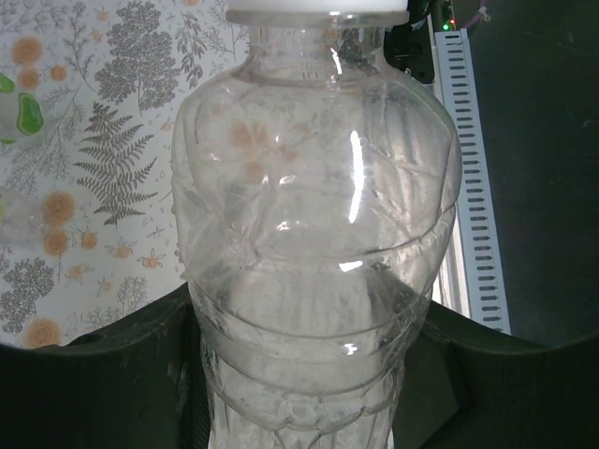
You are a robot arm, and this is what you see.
Tell me the depth offset from the spot at (x=344, y=382) to the spot at (x=550, y=81). 35.0 cm
camera to the spot at (x=32, y=16) distance pls 47.4 cm
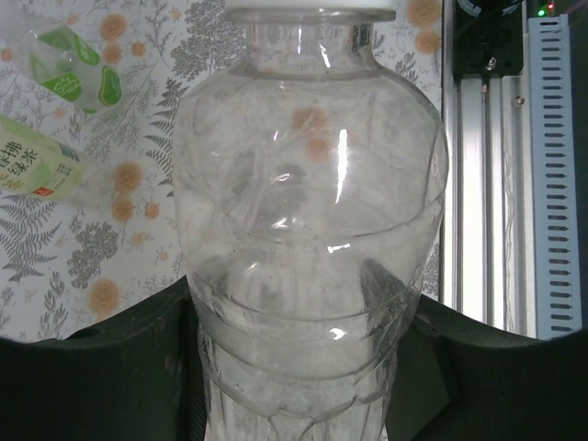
camera to the spot at (x=191, y=356) distance pls 9.6 cm
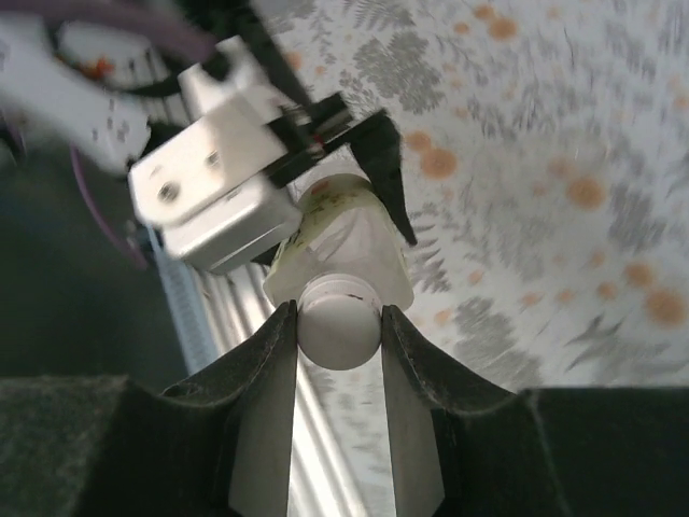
camera to the spot at (x=371, y=103) distance pls 58.1 cm
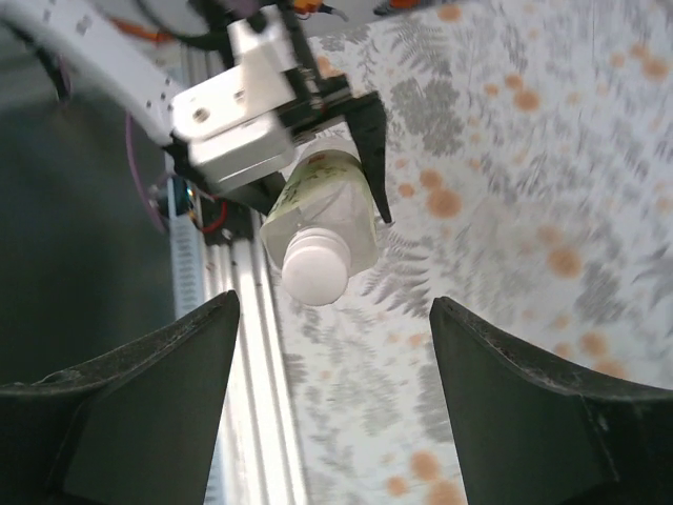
camera to the spot at (x=247, y=412) distance pls 50.3 cm
